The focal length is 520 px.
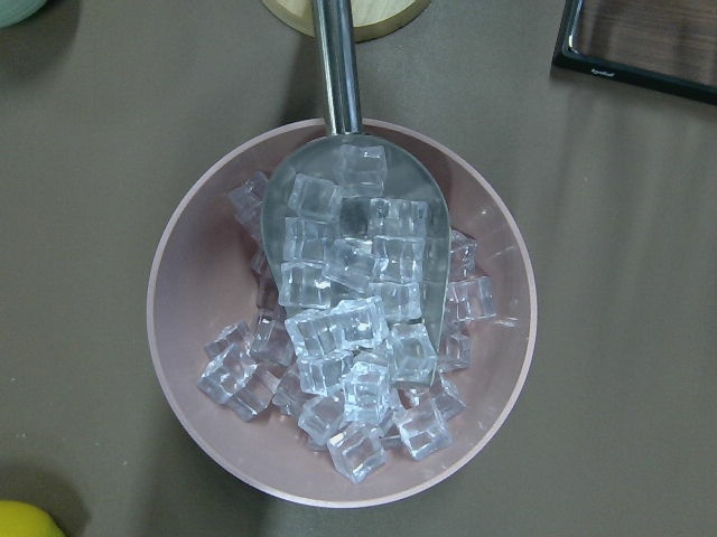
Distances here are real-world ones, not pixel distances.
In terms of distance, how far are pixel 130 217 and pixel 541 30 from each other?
31.9 cm

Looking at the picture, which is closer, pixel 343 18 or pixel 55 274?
pixel 343 18

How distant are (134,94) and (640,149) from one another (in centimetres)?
35.9

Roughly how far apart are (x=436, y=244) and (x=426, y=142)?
0.173 ft

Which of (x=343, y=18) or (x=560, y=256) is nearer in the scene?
(x=343, y=18)

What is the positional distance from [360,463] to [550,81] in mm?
287

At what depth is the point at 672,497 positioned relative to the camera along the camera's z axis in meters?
0.359

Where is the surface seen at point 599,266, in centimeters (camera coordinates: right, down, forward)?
(16.8, 0.0, 36.2)

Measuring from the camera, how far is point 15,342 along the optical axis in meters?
0.360

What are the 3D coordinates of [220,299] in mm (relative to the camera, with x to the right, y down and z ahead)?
(-87, 20, 323)

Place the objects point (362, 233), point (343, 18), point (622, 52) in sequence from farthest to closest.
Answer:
point (622, 52), point (362, 233), point (343, 18)

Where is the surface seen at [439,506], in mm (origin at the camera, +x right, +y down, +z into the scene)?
(55, 166, 358)

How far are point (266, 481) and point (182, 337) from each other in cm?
9.0

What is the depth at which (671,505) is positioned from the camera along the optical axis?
35.9 centimetres

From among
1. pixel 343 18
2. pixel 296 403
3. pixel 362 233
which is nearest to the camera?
pixel 343 18

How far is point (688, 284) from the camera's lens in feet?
1.190

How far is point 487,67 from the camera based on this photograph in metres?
0.367

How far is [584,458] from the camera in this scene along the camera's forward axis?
0.359 m

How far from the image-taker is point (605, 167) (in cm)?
36.5

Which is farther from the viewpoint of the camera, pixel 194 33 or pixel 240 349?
pixel 194 33

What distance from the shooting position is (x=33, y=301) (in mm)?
361

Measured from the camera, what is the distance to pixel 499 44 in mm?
367

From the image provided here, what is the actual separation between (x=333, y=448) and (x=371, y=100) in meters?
0.233
